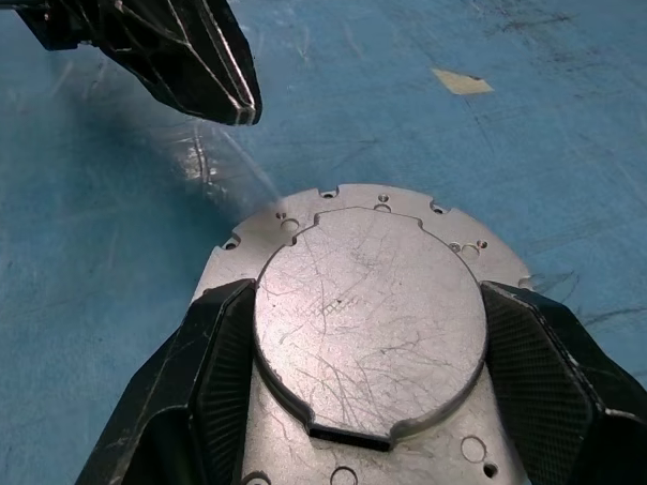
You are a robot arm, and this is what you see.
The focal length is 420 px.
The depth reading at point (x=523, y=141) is 21.3 cm.
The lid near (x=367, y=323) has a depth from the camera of 8.9 cm.
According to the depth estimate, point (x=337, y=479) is 7.6 cm from the camera.
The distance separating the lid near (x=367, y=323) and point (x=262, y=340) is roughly 2.2 cm.
